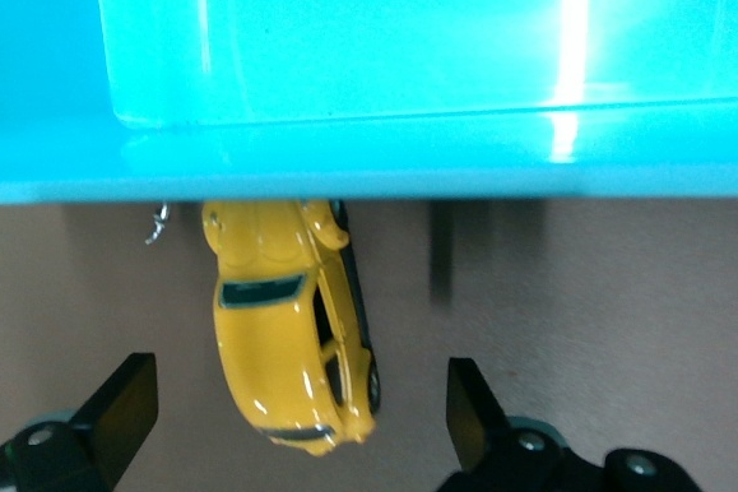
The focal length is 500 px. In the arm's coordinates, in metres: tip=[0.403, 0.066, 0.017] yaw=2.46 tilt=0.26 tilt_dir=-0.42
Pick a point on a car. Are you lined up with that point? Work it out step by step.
Car: pixel (300, 370)
Spot straight below the gripper: (303, 384)
Gap right in the picture ≈ 0.003 m
Gap up in the picture ≈ 0.011 m
Picture right, in the arm's axes = (cos(yaw), sin(yaw)) = (cos(2.46), sin(2.46)) = (-0.777, 0.630)
Picture up, in the arm's axes = (-sin(yaw), cos(yaw)) = (-0.630, -0.777)
Move = gap right × picture right + gap up × picture up = 0.003 × (-0.777, 0.630) + 0.011 × (-0.630, -0.777) = (-0.009, -0.007) m
Target = tip + move = (0.403, 0.066) + (-0.009, -0.007) = (0.394, 0.059) m
Distance to move = √((-0.009)² + (-0.007)²) = 0.011 m
Lined up (within 0.02 m)? 0.011 < 0.02, so yes
